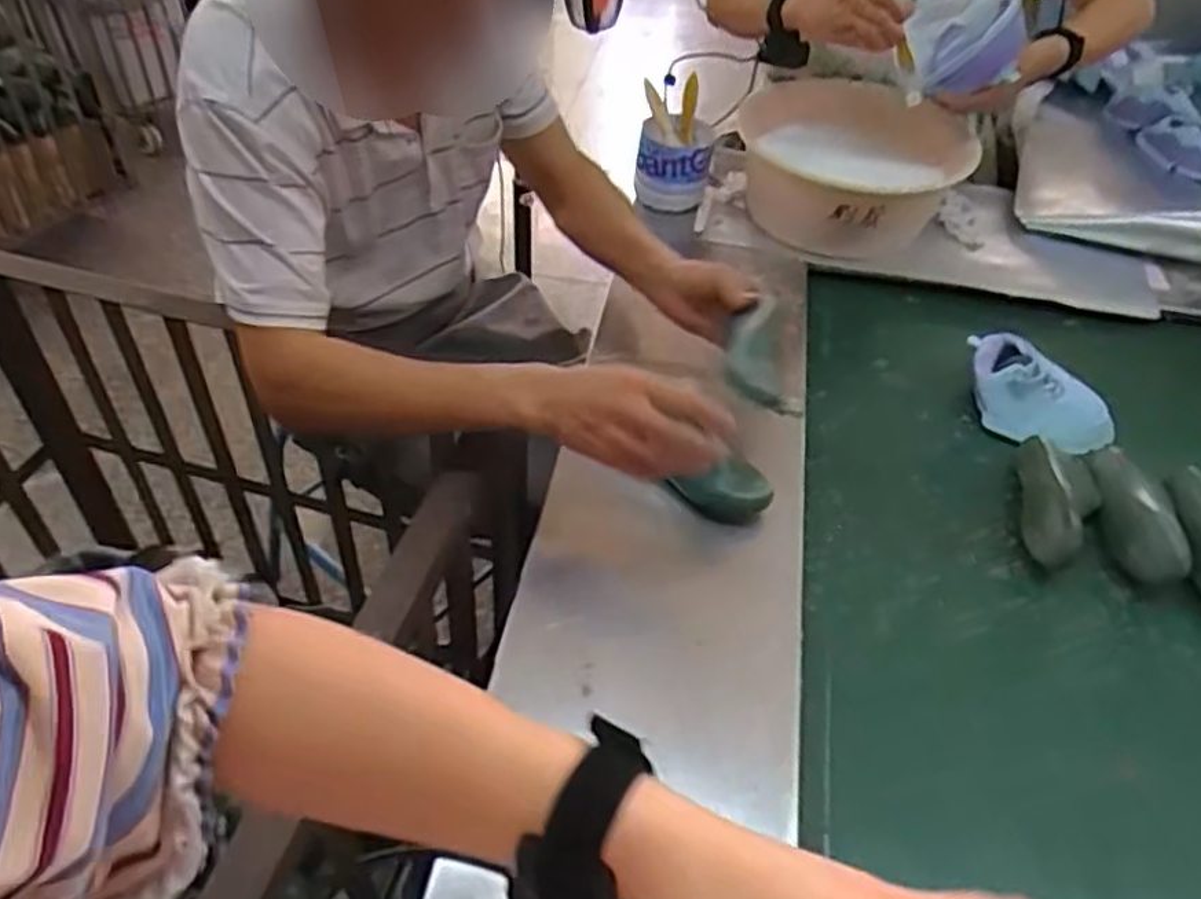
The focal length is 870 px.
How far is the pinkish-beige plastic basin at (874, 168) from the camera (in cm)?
119.8
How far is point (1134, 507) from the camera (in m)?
0.834
